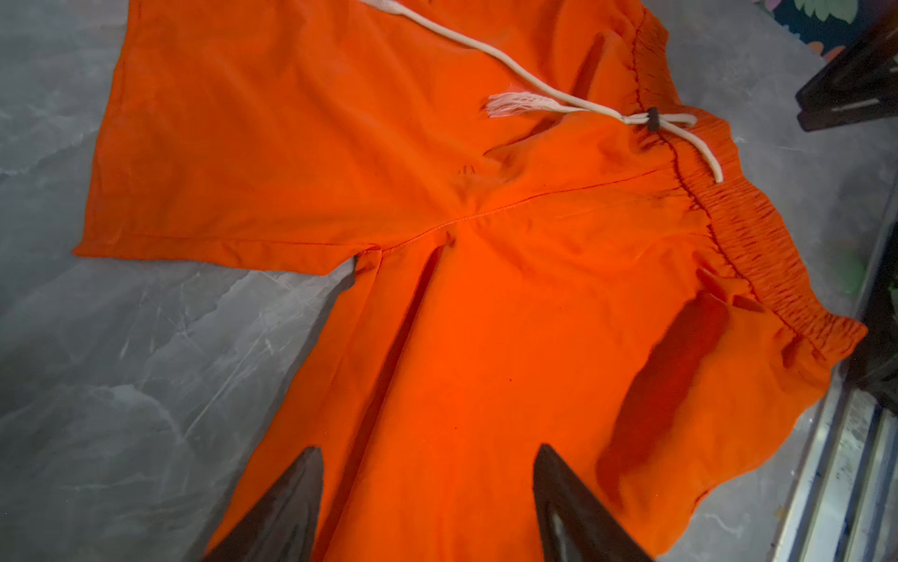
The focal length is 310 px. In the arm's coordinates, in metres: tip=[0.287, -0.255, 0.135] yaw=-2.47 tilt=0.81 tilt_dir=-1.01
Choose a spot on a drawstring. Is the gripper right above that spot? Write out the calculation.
Drawstring: at (512, 102)
Going straight down, the gripper lands at: (406, 432)
Offset right in the image ~ 0.090 m
Offset up in the image ~ 0.253 m
Image right, in the arm's axes = (cos(yaw), sin(yaw)) = (cos(-2.47), sin(-2.47)) = (-0.783, -0.622)
Image up, in the arm's axes = (-sin(yaw), cos(yaw)) = (0.622, -0.783)
Move = offset right * image right + offset up * image up = 0.090 * (-0.783, -0.622) + 0.253 * (0.622, -0.783) = (0.087, -0.254) m
Goal = tip + move = (0.287, -0.255) + (0.087, -0.254) = (0.374, -0.509) m
Distance to move = sqrt(0.087**2 + (-0.254)**2) = 0.268 m
Lined up (within 0.02 m)? 0.268 >= 0.02, so no
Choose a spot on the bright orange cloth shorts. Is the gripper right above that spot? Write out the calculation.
Bright orange cloth shorts: at (581, 303)
Going straight down, the gripper lands at: (406, 432)
Offset right in the image ~ 0.138 m
Offset up in the image ~ 0.085 m
Image right, in the arm's axes = (cos(yaw), sin(yaw)) = (cos(-2.47), sin(-2.47)) = (-0.783, -0.622)
Image up, in the arm's axes = (-sin(yaw), cos(yaw)) = (0.622, -0.783)
Move = offset right * image right + offset up * image up = 0.138 * (-0.783, -0.622) + 0.085 * (0.622, -0.783) = (-0.055, -0.152) m
Goal = tip + move = (0.287, -0.255) + (-0.055, -0.152) = (0.232, -0.407) m
Distance to move = sqrt((-0.055)**2 + (-0.152)**2) = 0.162 m
Lined up (within 0.02 m)? 0.162 >= 0.02, so no
